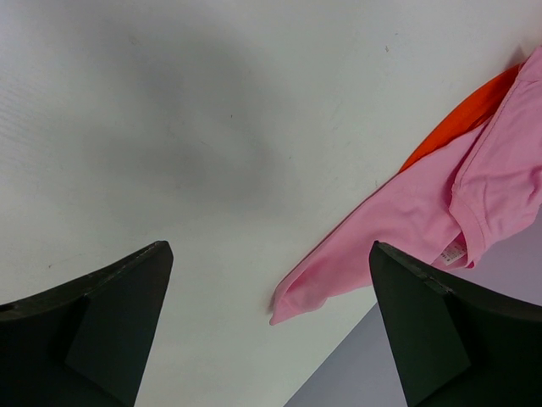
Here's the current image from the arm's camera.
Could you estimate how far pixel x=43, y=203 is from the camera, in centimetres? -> 18.0 cm
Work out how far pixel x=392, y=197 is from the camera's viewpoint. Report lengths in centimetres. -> 32.6 cm
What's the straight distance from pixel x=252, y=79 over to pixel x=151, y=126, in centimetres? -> 6.6 cm
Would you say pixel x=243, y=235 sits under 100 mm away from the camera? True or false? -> false
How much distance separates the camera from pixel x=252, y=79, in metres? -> 0.201 m
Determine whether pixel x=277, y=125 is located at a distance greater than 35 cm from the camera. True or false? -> false
